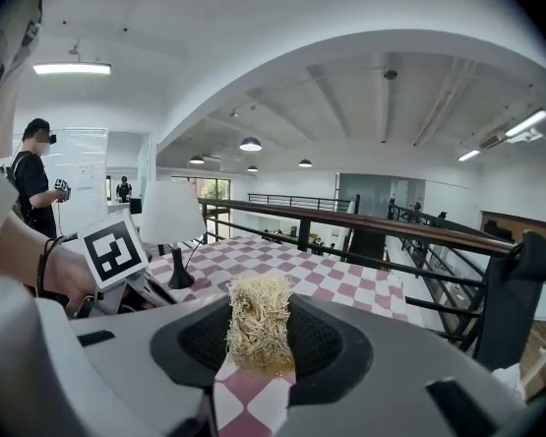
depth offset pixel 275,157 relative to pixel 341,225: 6.5m
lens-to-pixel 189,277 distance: 0.5m
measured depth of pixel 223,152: 6.3m
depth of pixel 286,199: 7.5m
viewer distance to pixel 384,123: 3.4m
